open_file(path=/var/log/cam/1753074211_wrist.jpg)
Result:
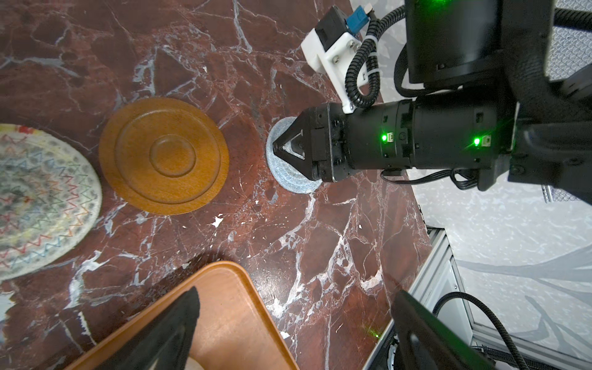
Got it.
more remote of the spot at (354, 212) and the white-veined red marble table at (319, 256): spot at (354, 212)
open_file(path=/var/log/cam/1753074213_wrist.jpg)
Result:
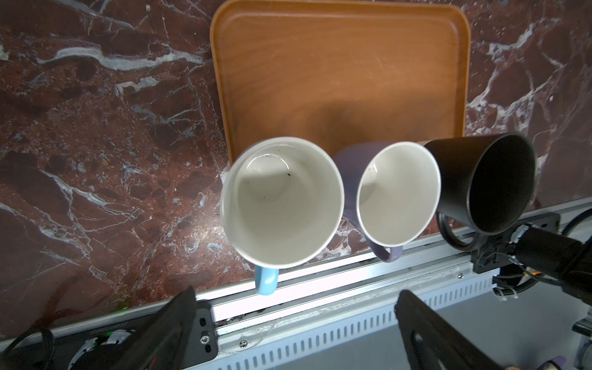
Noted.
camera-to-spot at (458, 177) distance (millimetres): 188
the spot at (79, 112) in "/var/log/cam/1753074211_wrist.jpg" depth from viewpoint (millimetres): 179
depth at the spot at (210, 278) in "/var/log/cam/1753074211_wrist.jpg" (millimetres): 220
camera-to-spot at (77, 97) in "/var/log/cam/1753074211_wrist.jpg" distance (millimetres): 180
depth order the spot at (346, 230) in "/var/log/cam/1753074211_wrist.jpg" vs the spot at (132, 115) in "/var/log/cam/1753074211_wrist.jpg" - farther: spot at (346, 230) in "/var/log/cam/1753074211_wrist.jpg"
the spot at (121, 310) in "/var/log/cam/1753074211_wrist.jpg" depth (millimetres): 182
